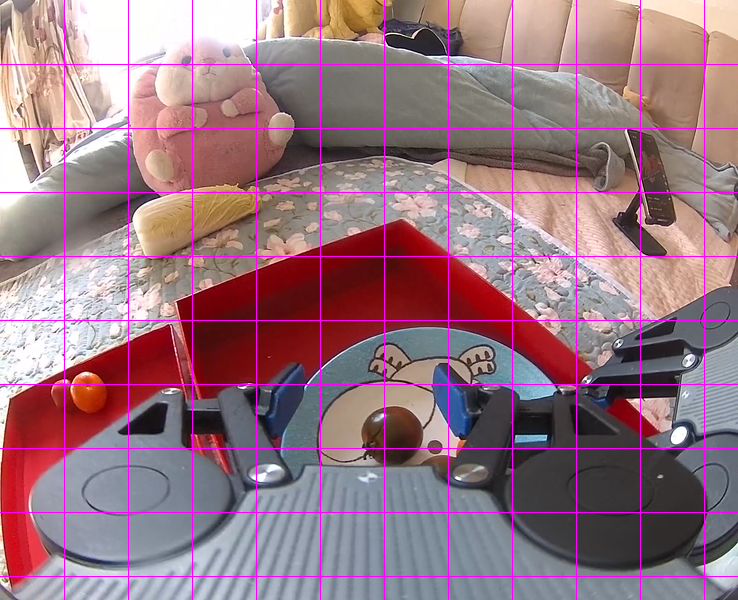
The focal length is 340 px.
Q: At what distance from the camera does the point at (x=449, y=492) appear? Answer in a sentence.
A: The camera is separated from the point at (x=449, y=492) by 50 mm.
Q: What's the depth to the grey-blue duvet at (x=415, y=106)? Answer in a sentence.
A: In this image, the depth of the grey-blue duvet at (x=415, y=106) is roughly 631 mm.
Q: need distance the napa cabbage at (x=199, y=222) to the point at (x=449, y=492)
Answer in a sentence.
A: A straight line from the napa cabbage at (x=199, y=222) to the point at (x=449, y=492) would be 476 mm long.
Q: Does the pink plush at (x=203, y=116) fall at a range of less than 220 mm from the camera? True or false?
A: False
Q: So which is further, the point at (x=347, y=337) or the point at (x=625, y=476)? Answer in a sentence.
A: From the camera's viewpoint, the farther of the point at (x=347, y=337) and the point at (x=625, y=476) is the point at (x=347, y=337).
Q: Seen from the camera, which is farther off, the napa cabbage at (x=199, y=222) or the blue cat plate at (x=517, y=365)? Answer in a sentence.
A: Of the two, the napa cabbage at (x=199, y=222) and the blue cat plate at (x=517, y=365), the farther is the napa cabbage.
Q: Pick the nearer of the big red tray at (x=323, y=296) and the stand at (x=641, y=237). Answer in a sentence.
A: The nearer to the camera, of the big red tray at (x=323, y=296) and the stand at (x=641, y=237), is the big red tray.
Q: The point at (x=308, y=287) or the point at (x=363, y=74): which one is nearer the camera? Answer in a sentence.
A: Of the point at (x=308, y=287) and the point at (x=363, y=74), the one in front from the camera's view is the point at (x=308, y=287).
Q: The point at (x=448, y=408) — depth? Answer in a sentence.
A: The distance between the lens and the point at (x=448, y=408) is 119 mm.
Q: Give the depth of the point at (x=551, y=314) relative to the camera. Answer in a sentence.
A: The scene depth at the point at (x=551, y=314) is 316 mm.
